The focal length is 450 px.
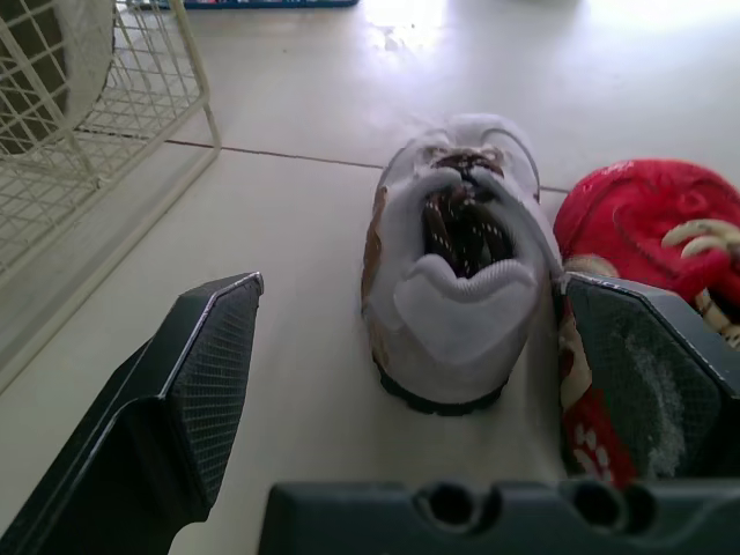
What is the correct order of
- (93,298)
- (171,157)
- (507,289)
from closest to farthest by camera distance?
(507,289), (93,298), (171,157)

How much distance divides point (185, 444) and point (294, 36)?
41.6 cm

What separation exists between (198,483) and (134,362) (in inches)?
0.80

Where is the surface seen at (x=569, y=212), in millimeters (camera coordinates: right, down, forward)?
(79, -25, 179)

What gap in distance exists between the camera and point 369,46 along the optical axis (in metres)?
0.381

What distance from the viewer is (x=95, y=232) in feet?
0.765

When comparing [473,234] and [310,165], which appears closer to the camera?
[473,234]

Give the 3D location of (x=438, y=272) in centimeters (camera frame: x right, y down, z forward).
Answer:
(1.7, -0.1, 11.1)

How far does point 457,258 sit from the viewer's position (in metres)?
0.120

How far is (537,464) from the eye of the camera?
0.480 feet

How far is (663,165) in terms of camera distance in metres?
0.168

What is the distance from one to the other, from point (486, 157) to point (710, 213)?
0.288 ft

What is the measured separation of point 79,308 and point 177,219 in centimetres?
6.6

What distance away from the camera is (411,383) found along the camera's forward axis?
0.456 feet

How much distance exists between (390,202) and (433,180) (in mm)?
13

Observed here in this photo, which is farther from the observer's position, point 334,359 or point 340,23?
point 340,23

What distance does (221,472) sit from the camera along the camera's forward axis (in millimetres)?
74

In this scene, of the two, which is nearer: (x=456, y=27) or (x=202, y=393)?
(x=202, y=393)

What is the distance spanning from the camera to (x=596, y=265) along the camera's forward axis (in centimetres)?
15.2

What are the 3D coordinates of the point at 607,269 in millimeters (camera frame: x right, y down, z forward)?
(78, -2, 148)

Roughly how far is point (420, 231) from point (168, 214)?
17.5cm

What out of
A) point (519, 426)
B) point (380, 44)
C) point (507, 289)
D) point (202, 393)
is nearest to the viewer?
point (202, 393)

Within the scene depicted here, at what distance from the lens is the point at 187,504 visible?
0.067m
